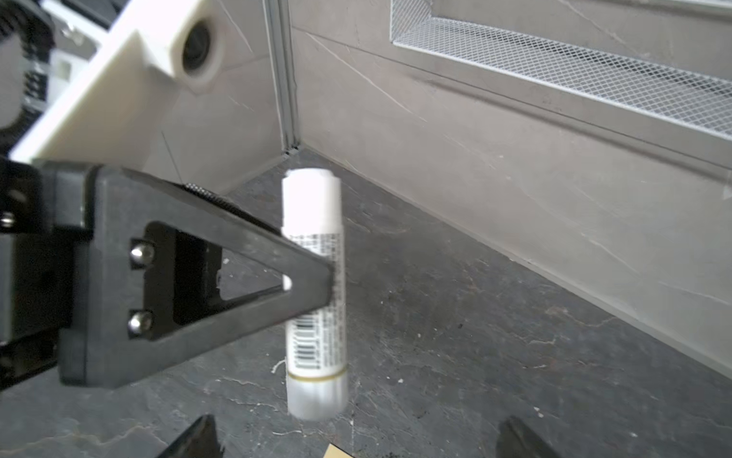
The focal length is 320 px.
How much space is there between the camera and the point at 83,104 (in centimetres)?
11.0

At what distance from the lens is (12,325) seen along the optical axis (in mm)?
84

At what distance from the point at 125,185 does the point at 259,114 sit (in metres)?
0.712

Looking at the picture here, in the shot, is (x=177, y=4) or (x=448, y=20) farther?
(x=448, y=20)

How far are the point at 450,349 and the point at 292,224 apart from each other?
1.262 ft

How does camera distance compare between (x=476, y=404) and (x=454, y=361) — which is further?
(x=454, y=361)

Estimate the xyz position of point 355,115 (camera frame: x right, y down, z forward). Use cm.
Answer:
(-2.4, -21.9, 68.7)

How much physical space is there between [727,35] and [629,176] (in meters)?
0.152

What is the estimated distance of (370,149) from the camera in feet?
2.313

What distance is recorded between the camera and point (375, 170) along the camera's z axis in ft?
2.363

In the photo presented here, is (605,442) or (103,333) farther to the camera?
(605,442)

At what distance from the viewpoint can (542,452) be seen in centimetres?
7.5

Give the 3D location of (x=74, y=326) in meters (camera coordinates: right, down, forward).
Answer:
(-0.089, 0.028, 0.096)

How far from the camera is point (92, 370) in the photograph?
9.4cm

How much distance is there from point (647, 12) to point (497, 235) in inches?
13.21

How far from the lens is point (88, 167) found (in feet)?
0.316

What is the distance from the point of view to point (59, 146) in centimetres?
10.9

